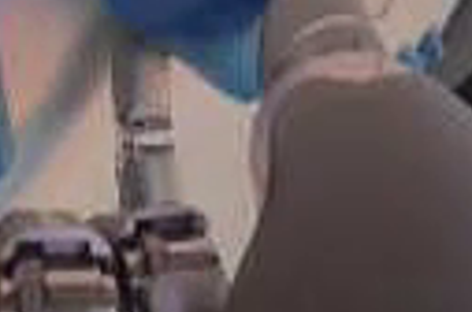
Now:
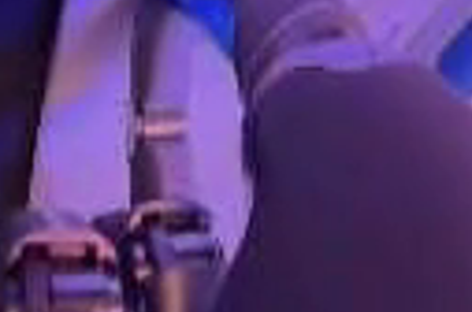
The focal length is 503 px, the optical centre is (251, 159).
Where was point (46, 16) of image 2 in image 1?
out of view
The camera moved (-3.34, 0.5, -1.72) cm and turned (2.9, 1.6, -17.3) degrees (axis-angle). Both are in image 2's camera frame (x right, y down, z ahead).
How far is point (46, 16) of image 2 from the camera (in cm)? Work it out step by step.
In image 1: out of view, so can't triangulate
Depth by eye: about 11.2 cm
